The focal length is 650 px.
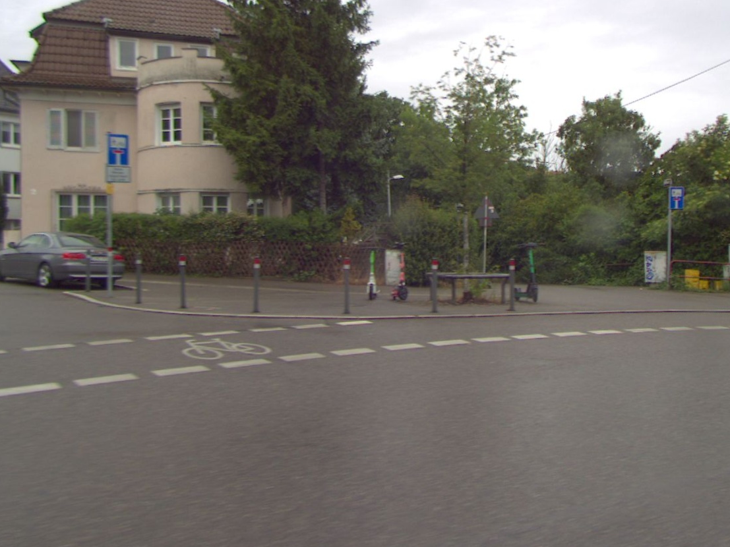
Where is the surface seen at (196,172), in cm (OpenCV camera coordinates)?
(-603, -353, 2367)

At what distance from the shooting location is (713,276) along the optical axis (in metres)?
19.8

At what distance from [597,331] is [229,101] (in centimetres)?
1607

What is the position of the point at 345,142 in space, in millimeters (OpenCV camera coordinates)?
(-670, -4526, 23128)

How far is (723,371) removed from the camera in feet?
22.6

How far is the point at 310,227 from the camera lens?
2059 cm

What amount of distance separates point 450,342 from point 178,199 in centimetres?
1765

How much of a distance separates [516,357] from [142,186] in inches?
793

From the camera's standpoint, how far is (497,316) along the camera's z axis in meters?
10.6

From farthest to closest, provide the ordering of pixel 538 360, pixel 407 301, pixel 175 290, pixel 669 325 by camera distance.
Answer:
pixel 175 290, pixel 407 301, pixel 669 325, pixel 538 360

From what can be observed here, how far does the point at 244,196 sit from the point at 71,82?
24.7 feet

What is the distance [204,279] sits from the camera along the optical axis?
19056 mm

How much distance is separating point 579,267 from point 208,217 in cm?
1376

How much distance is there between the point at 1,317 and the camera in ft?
32.4

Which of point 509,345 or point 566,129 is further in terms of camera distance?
point 566,129

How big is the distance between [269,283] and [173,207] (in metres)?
6.89

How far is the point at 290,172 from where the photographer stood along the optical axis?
853 inches

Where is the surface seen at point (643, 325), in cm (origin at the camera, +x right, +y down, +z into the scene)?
(433, 78, 989)

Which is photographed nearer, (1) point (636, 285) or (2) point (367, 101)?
(1) point (636, 285)

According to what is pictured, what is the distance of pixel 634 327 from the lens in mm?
9825

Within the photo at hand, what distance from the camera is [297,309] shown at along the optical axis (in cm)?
1101

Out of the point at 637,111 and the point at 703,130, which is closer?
the point at 703,130

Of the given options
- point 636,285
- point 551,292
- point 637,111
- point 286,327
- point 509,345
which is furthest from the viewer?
point 637,111
